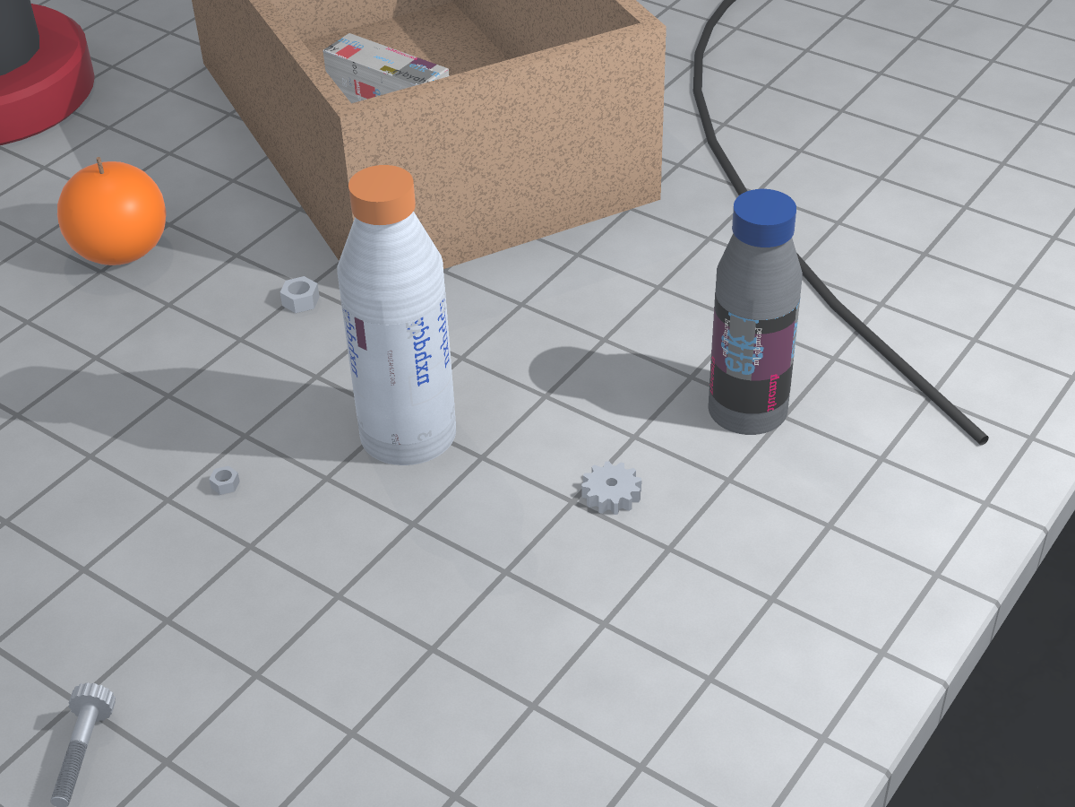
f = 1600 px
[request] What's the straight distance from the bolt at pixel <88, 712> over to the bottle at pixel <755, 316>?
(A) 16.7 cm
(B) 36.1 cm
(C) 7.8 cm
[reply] (B)
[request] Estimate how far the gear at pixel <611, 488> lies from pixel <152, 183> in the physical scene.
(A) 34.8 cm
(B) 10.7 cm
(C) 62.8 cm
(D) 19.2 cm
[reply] (A)
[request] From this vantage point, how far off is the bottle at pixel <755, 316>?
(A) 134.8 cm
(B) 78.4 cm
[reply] (B)
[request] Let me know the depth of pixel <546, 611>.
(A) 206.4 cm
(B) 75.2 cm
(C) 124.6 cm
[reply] (B)
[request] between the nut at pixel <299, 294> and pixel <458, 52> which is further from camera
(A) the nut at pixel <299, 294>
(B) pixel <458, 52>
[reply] (B)
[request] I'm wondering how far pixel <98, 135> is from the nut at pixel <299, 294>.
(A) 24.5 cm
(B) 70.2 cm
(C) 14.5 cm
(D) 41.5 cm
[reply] (A)
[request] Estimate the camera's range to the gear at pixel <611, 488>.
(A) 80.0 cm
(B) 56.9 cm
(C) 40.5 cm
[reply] (A)
